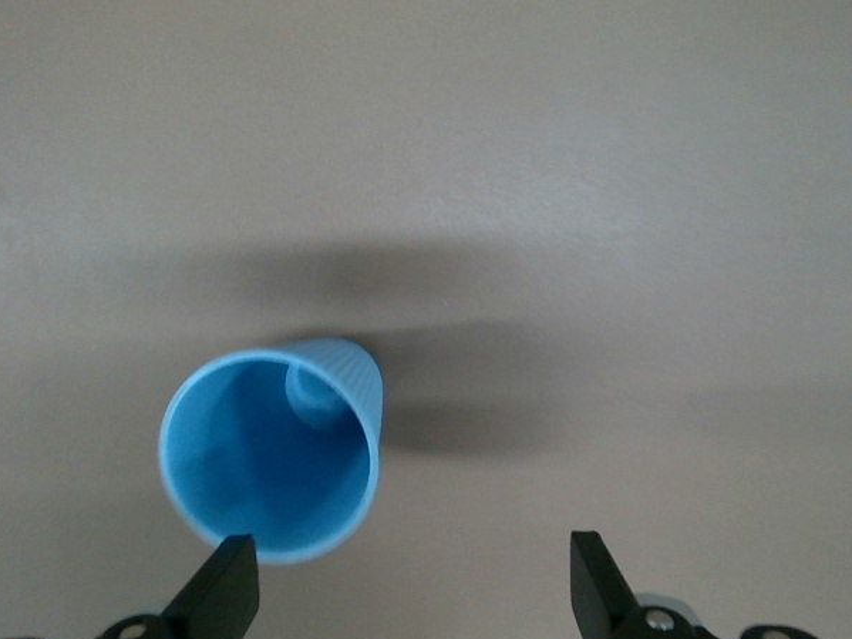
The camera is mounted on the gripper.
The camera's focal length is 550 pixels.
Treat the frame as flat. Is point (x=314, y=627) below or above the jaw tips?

below

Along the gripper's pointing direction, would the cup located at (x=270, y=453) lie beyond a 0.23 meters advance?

no

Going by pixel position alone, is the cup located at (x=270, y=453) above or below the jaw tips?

above

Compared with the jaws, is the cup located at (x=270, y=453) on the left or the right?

left

